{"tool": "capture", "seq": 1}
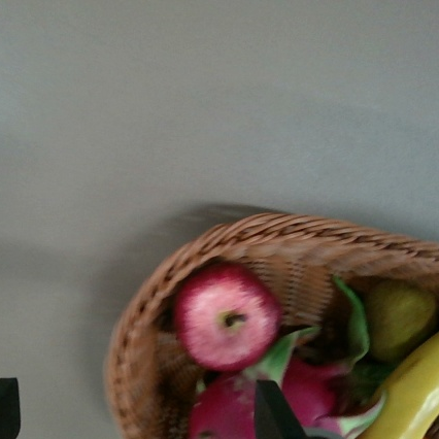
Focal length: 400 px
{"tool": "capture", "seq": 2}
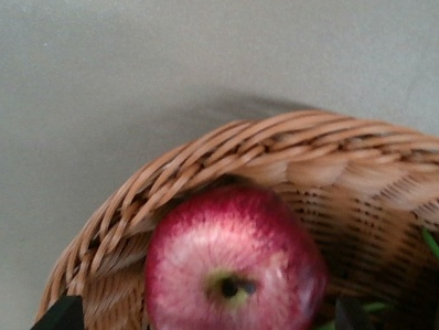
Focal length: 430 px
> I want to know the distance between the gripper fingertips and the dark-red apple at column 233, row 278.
The fingertips are 2.4 cm from the dark-red apple at column 233, row 278.
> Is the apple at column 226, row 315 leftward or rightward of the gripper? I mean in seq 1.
Looks like right.
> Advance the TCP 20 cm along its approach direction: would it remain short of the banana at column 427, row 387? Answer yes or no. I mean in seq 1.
No.
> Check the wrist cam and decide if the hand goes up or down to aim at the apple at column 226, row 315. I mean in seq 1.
Move the hand up.
